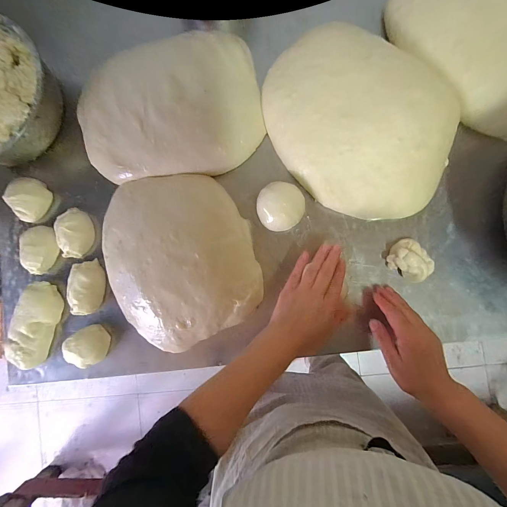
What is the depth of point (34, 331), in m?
0.464
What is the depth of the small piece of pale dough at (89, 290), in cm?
47.5
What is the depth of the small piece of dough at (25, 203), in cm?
50.2
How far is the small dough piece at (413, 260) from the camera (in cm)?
43.0
